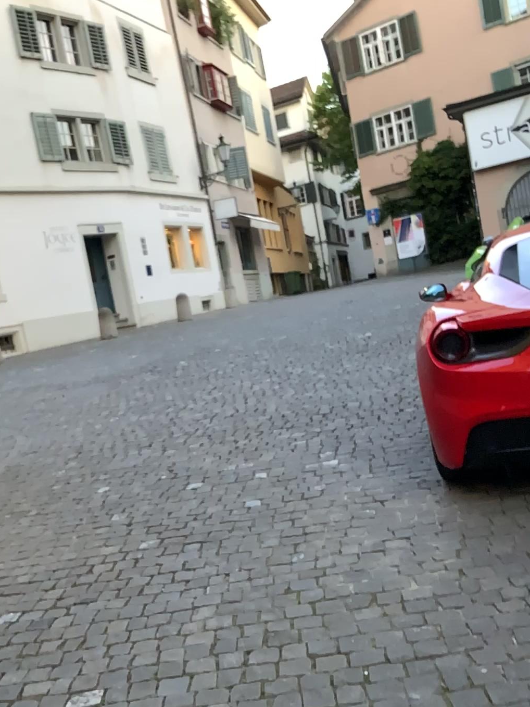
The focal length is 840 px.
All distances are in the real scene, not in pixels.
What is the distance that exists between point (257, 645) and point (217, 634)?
21 centimetres

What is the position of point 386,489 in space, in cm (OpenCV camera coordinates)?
(64, 72, 441)

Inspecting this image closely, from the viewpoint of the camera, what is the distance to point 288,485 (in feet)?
15.7

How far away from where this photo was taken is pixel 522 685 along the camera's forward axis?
7.94ft

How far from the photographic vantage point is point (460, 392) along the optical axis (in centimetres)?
377

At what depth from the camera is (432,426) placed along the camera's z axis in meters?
4.07

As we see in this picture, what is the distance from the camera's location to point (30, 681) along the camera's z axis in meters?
2.93

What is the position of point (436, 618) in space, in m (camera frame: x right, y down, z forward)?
(0.60, 0.92, 2.89)

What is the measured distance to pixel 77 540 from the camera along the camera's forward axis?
14.9 feet

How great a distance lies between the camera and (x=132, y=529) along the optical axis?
459 cm

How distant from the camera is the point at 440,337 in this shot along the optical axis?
13.0ft

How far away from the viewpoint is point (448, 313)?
13.2ft

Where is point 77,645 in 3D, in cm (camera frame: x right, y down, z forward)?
(-73, 114, 317)
